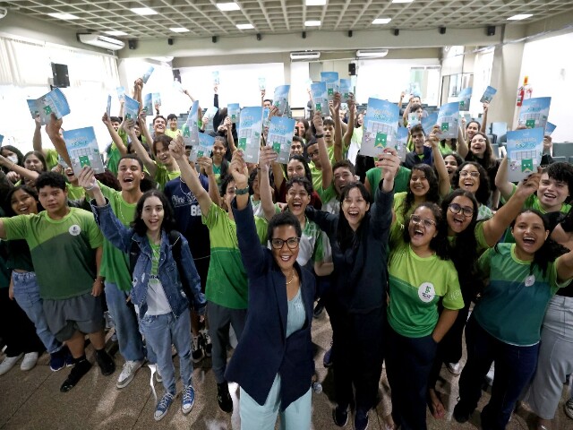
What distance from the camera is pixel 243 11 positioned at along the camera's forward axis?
7.45 m

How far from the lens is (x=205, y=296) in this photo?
2195 millimetres

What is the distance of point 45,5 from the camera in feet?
20.2

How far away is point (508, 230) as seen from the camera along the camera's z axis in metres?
2.40

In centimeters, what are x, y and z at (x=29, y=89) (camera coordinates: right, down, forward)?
(-551, -270, 693)

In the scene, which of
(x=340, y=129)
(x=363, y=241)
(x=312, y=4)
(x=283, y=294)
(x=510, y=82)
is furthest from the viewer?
(x=510, y=82)

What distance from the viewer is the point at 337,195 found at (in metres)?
2.81

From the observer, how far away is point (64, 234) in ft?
7.57

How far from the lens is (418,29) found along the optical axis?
33.0 feet

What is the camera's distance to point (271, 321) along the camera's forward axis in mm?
1476

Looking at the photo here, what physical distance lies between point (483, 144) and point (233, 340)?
10.5 feet

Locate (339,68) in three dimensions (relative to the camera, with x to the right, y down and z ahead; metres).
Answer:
(2.10, -5.78, 12.74)

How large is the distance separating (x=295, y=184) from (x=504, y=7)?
29.4ft

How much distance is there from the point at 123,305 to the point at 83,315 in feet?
1.20

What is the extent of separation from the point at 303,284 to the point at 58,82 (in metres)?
8.58

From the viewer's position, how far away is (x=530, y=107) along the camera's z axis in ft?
8.09

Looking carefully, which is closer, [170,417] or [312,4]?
[170,417]

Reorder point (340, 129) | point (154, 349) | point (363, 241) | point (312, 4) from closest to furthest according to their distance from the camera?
point (363, 241) → point (154, 349) → point (340, 129) → point (312, 4)

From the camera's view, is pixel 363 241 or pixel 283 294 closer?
pixel 283 294

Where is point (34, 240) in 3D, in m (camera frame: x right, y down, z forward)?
(-1.78, 0.18, 2.29)

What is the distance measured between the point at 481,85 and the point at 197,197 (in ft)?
42.4

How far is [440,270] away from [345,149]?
2377mm

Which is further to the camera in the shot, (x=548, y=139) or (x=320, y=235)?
(x=548, y=139)
